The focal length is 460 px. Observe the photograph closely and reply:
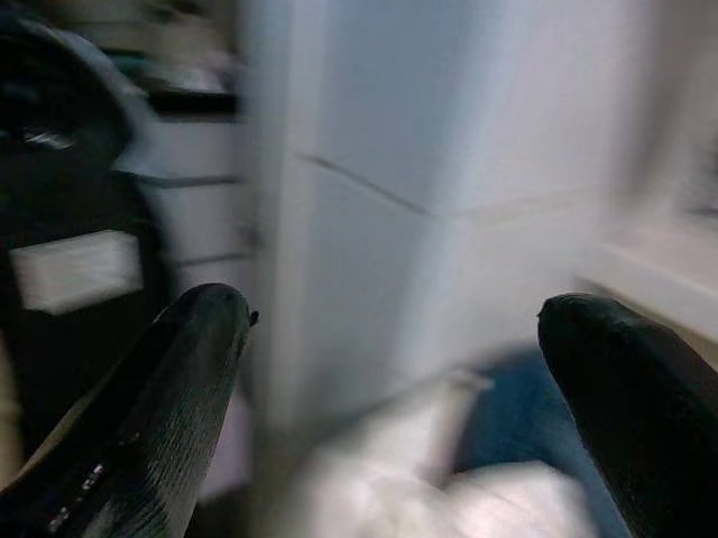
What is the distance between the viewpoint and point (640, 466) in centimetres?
6.8

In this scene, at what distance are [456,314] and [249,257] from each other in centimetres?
17.8

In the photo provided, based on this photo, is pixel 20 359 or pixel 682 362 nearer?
pixel 682 362

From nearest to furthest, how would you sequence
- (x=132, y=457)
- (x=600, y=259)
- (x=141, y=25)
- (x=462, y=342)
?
(x=132, y=457)
(x=462, y=342)
(x=600, y=259)
(x=141, y=25)

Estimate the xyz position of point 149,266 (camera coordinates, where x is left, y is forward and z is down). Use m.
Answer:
(0.166, 0.362, 0.002)

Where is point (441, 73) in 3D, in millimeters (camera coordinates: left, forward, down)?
(-40, 218, -92)

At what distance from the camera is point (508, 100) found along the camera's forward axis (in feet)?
0.704

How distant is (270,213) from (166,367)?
28.3 centimetres

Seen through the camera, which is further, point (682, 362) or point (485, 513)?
point (485, 513)

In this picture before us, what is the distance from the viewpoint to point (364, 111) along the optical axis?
0.267 metres

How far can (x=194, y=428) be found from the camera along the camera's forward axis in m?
0.070

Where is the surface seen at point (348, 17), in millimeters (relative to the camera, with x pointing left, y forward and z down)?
(5, 263, -144)

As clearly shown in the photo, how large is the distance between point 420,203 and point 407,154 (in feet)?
0.090

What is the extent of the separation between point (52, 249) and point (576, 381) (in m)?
0.332

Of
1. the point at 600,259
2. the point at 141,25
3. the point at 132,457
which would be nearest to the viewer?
the point at 132,457

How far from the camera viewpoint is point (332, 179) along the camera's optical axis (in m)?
0.302

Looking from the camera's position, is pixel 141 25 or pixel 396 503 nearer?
pixel 396 503

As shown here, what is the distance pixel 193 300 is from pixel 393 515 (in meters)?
0.191

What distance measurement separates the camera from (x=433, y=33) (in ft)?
0.712

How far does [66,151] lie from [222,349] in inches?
11.28

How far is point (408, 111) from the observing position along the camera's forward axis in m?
0.239

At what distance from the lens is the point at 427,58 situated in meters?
0.222

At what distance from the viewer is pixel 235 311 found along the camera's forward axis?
0.093m
